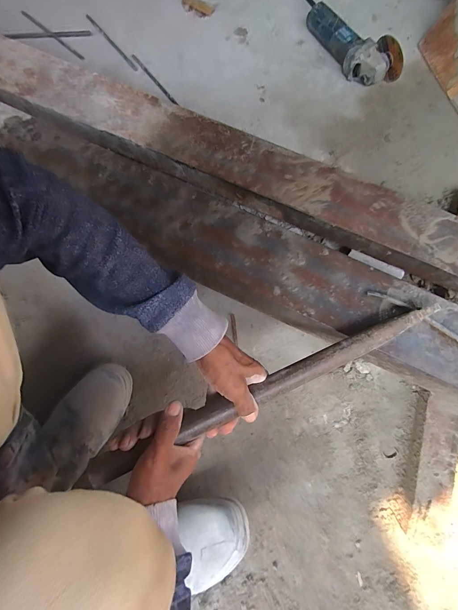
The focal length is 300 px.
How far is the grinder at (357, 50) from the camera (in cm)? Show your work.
Edges: (306, 25), (401, 72)
True size ≈ 26.4 cm
Apparent size = sqrt((401 - 306)^2 + (72 - 25)^2) = 106 px
Distance from the camera = focal length * true size / apparent size = 300 * 26.4 / 106 = 74.7 cm
